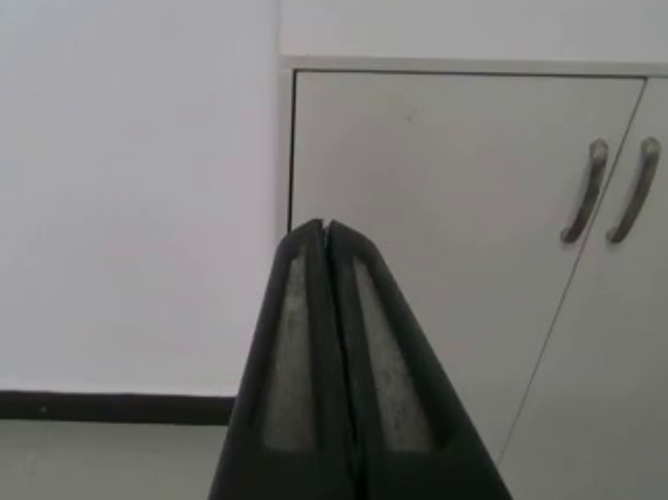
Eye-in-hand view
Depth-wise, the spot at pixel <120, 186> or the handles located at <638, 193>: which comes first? handles located at <638, 193>
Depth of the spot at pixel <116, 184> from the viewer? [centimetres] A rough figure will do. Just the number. 80
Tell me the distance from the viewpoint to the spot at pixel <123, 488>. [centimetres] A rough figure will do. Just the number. 97
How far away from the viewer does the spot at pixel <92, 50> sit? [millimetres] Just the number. 697
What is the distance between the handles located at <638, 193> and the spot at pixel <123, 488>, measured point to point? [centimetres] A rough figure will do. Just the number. 80
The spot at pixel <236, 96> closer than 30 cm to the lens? No.
